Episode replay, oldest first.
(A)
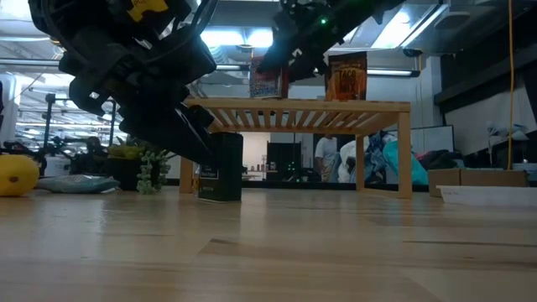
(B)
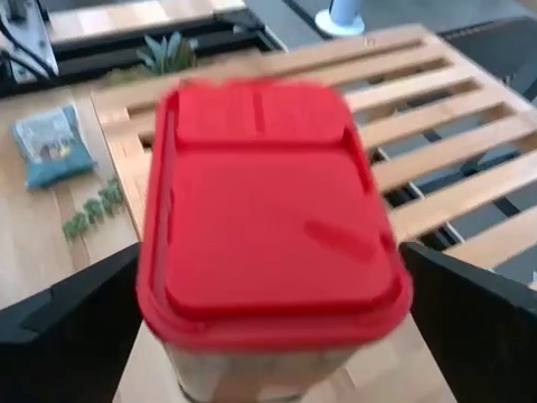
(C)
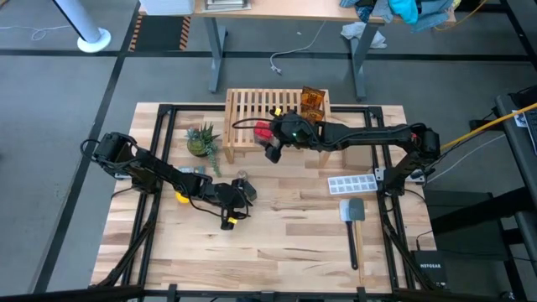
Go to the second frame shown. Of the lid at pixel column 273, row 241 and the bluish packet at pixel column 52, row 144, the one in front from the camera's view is the lid.
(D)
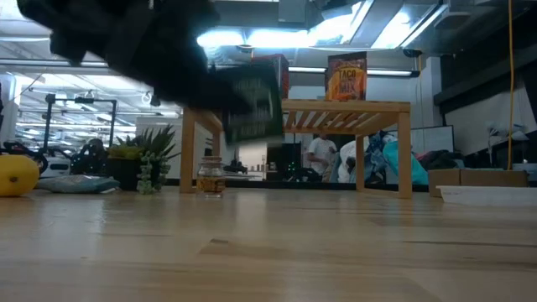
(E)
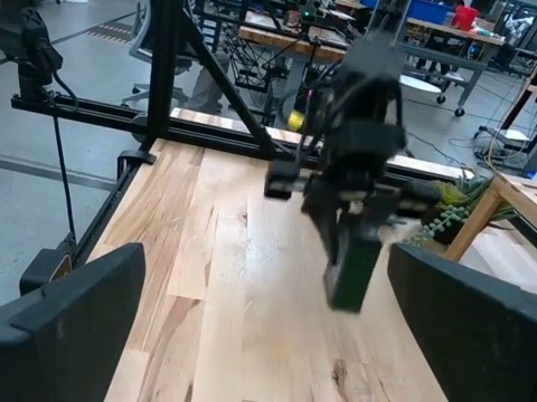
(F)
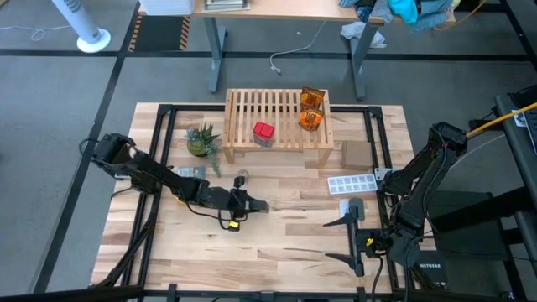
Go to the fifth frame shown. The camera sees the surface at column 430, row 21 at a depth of 4135 mm.
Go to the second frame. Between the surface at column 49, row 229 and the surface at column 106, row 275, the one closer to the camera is the surface at column 106, row 275.
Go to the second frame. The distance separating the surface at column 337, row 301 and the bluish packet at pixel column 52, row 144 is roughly 389 mm.
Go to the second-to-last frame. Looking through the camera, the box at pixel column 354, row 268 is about 329 mm away.
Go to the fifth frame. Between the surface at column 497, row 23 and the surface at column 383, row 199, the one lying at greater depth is the surface at column 497, row 23.
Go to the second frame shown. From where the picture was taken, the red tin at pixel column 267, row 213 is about 69 mm away.
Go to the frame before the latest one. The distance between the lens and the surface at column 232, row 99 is 665 mm.
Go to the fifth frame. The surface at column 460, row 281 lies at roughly 82 mm from the camera.
